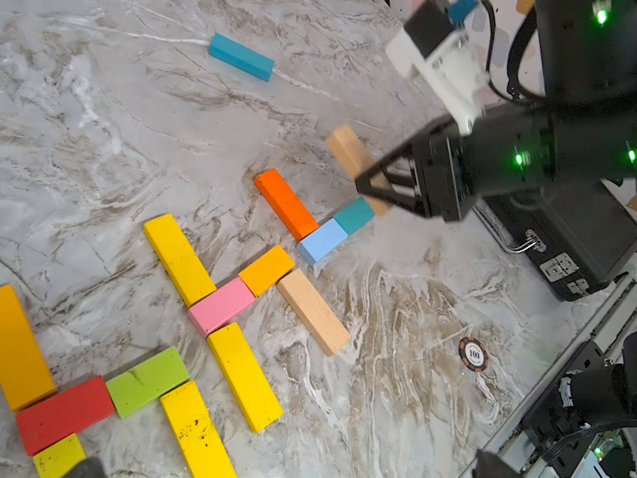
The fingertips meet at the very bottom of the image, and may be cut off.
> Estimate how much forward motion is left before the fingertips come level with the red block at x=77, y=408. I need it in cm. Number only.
14.1
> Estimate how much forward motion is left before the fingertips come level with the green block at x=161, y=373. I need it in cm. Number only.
17.6
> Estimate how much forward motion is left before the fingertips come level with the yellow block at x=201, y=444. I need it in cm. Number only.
14.2
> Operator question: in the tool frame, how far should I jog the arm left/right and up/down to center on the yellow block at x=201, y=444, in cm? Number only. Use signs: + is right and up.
-7.0, -16.6
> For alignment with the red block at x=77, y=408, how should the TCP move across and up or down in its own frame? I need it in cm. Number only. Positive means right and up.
-15.9, -12.8
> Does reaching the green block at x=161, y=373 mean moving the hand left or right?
left
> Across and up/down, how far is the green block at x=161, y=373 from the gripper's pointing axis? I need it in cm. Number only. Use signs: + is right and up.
-10.7, -12.8
